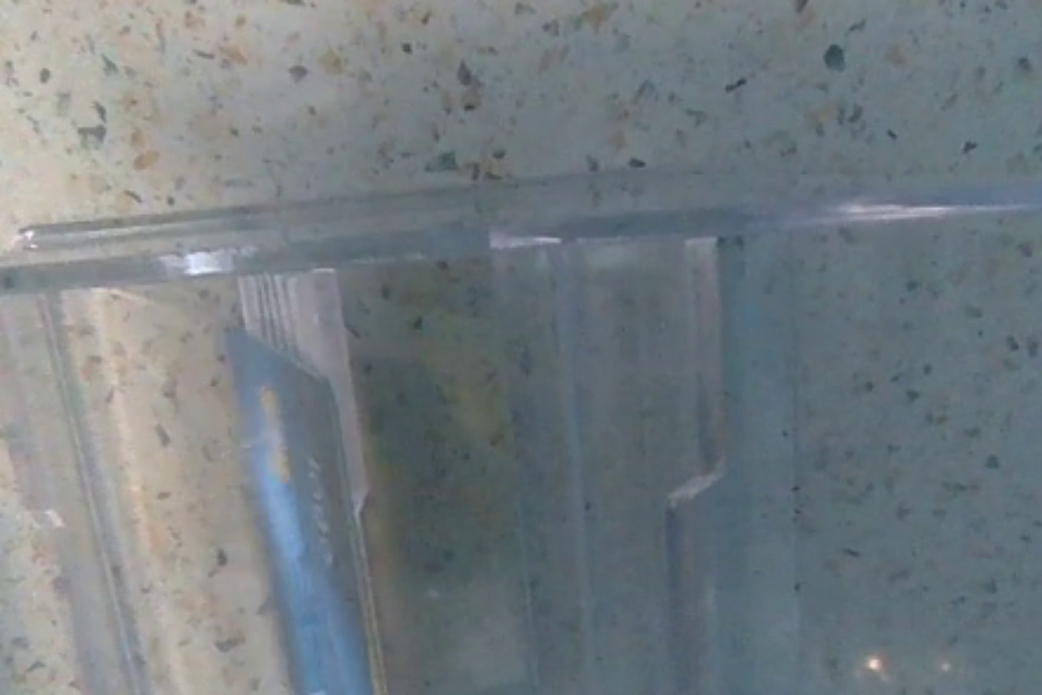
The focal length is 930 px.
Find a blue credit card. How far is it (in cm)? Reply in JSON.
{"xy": [286, 406], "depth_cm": 13.6}
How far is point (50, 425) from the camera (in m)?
0.133
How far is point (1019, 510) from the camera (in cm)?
15.1
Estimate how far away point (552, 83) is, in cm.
12.7
